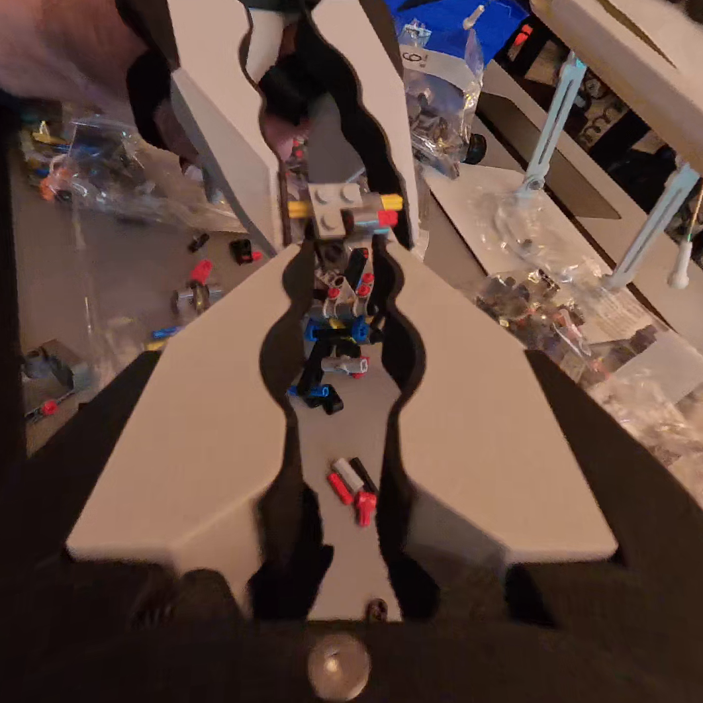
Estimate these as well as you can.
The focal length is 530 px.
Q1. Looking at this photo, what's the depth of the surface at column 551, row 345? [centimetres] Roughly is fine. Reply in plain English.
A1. The depth of the surface at column 551, row 345 is 38 centimetres.

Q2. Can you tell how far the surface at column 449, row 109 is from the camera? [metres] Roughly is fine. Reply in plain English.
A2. The range from the camera to the surface at column 449, row 109 is 0.51 metres.

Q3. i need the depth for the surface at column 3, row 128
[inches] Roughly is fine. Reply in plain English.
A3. From the viewpoint of this photo, the surface at column 3, row 128 is 11 inches away.

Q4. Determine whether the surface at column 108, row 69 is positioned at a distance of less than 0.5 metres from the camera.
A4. yes

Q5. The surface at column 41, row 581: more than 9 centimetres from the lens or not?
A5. no

